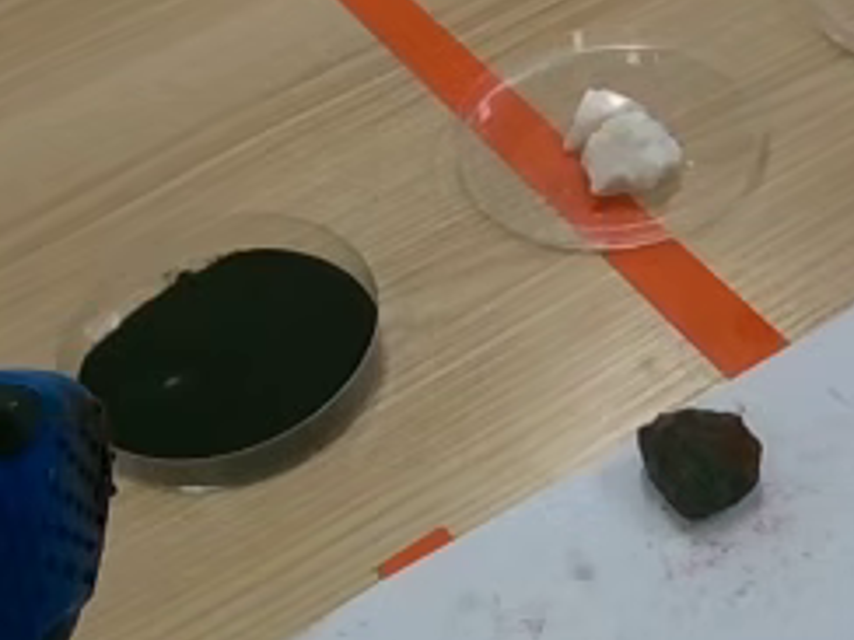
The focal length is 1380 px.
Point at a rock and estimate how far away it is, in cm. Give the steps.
Pixel: (705, 456)
Endpoints: (652, 483), (749, 435)
Span in the image = sqrt((749 - 652)^2 + (483 - 435)^2) = 108 px
Actual span ≈ 2.5 cm
Distance from the camera = focal length * actual span / span in the image = 1380 * 2.5 / 108 = 31.9 cm
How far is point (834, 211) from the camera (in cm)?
38.5
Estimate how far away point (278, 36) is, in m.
0.468
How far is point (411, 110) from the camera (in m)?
0.435
